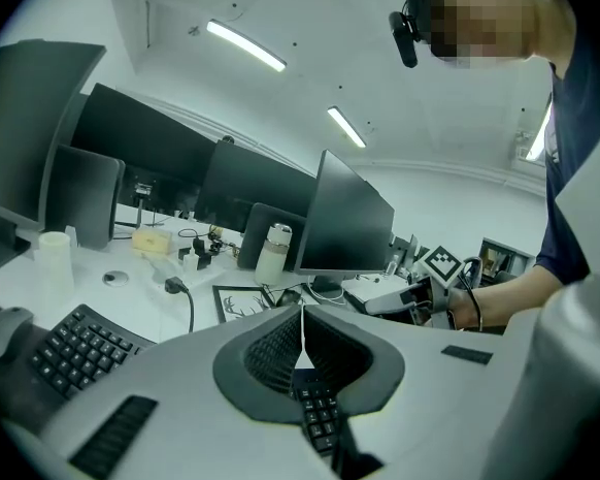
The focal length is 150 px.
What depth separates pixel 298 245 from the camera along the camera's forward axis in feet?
2.118

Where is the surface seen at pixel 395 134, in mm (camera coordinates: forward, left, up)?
(2663, -2094, 2269)

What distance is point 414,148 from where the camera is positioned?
277.2cm

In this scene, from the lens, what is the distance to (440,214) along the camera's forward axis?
244.9 cm

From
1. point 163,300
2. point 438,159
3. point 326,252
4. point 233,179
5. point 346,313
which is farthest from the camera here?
point 438,159

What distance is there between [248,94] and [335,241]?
359.9cm

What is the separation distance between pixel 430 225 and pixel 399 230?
643mm

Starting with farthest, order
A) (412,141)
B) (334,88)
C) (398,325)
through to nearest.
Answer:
(412,141) → (334,88) → (398,325)

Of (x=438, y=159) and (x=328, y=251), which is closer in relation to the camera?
(x=328, y=251)

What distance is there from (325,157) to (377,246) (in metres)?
0.436

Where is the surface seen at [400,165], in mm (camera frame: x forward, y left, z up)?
(2962, -2296, 1664)

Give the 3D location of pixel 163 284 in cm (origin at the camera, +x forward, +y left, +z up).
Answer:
(26.9, 29.3, -10.0)

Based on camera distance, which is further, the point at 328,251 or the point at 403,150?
the point at 403,150

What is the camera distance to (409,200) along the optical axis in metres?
2.890

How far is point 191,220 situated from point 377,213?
105.5 centimetres

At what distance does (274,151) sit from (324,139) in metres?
1.618

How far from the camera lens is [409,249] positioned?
135.8 cm

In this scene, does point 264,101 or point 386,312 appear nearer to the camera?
point 386,312

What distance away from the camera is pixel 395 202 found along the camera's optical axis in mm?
3104

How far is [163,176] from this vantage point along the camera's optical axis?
0.471 m

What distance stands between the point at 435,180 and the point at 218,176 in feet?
12.712

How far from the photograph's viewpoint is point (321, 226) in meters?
0.381

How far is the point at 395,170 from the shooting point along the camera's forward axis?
3.151m
